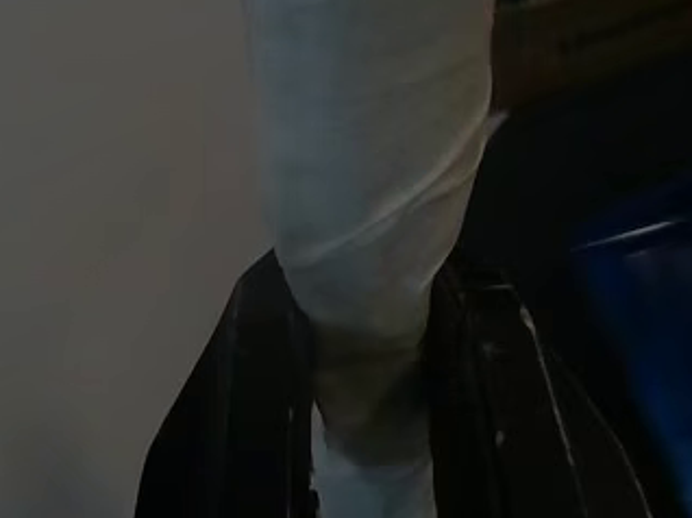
Q1. Depth to the spot at (55, 44), please.
A1. approx. 17.6 in

Q2. How far from the camera would you say the spot at (643, 103) is?
A2. approx. 36.8 in

Q3. How far away does the spot at (634, 103) sit from the point where this was shot?
A3. approx. 36.9 in

Q4. The spot at (527, 436) is how far from the spot at (55, 44)?
A4. approx. 17.0 in

Q5. Estimate the distance that separates the spot at (634, 103) and the spot at (373, 136).
A5. approx. 36.8 in

Q6. Range to the spot at (314, 260)?
A6. approx. 3.0 in

Q7. Could you tell me how far apart the spot at (451, 344) and the spot at (643, 103) really are?
A7. approx. 36.4 in

Q8. How far from the camera would you say the spot at (527, 436) is?
A8. approx. 2.8 in

